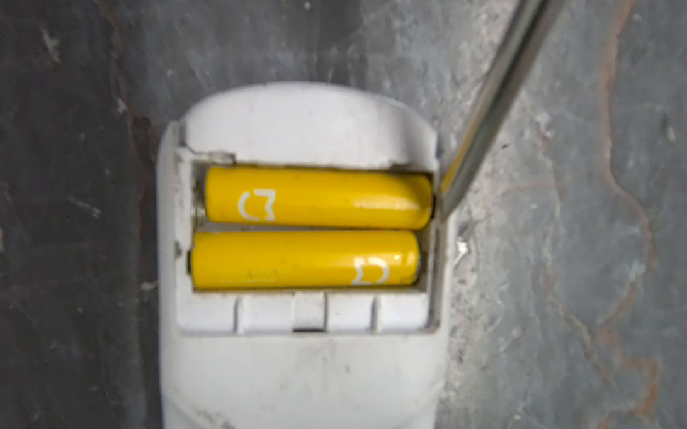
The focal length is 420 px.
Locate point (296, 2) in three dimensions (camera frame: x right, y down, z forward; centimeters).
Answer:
(-1.1, -4.1, 9.2)

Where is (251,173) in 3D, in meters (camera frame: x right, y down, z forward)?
(-0.017, -0.007, 0.076)

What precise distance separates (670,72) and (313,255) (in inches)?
3.49

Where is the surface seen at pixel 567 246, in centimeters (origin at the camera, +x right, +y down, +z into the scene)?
(5.0, 0.8, 10.3)

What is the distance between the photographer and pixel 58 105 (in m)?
0.09

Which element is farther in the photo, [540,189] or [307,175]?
[540,189]

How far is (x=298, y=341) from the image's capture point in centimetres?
7.5

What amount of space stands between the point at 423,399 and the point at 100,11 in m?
0.10

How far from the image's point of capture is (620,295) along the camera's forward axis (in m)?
0.11

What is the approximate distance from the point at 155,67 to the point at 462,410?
101 mm

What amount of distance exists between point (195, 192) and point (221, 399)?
0.04m

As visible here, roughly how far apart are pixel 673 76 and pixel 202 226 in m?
0.11

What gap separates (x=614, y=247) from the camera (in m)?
0.10

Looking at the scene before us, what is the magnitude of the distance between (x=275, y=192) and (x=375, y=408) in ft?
0.14

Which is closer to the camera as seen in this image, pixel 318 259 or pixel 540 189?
pixel 318 259

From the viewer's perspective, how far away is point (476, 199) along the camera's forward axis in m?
0.10

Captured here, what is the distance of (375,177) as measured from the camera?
81 mm

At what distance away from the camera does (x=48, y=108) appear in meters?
0.09

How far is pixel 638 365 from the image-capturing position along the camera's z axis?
10.7cm

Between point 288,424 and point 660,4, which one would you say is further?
point 660,4

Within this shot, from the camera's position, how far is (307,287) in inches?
3.11
